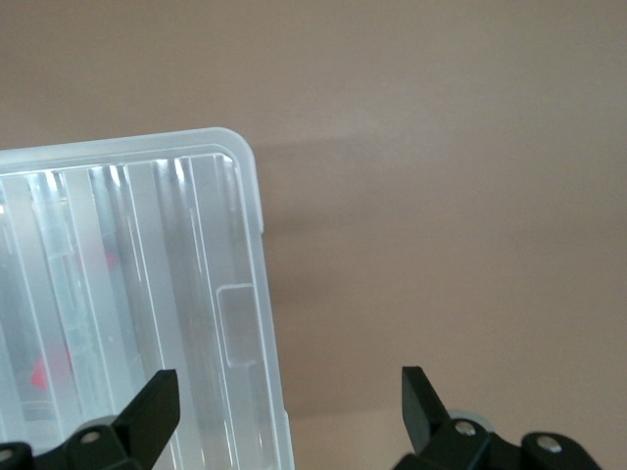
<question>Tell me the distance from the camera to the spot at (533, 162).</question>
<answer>53.1 cm</answer>
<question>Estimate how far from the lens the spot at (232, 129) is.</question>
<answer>51.8 cm</answer>
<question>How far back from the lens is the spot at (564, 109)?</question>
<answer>52.0 cm</answer>
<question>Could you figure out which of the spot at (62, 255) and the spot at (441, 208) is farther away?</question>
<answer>the spot at (441, 208)</answer>
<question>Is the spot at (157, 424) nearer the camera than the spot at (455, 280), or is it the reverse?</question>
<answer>the spot at (157, 424)</answer>
